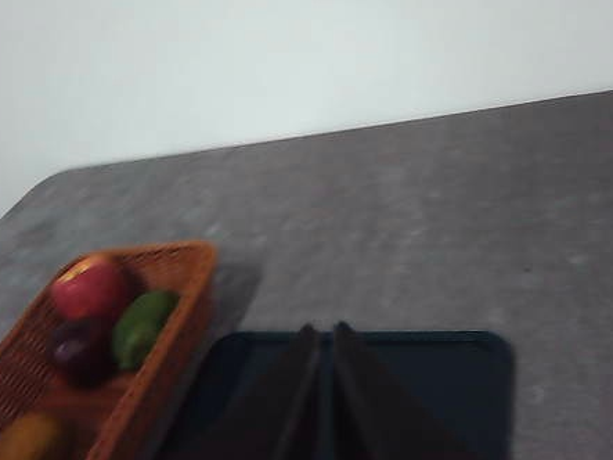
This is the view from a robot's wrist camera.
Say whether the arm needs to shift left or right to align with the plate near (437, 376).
Relative to the gripper, the plate near (437, 376) is on the right.
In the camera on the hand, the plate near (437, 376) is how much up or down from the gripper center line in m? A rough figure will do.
The vertical component of the plate near (437, 376)'s offset from the gripper axis, in the wrist image, is 0.23 metres down.
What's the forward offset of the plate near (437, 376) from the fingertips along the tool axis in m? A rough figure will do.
The approach depth from the fingertips to the plate near (437, 376) is about 0.28 metres.
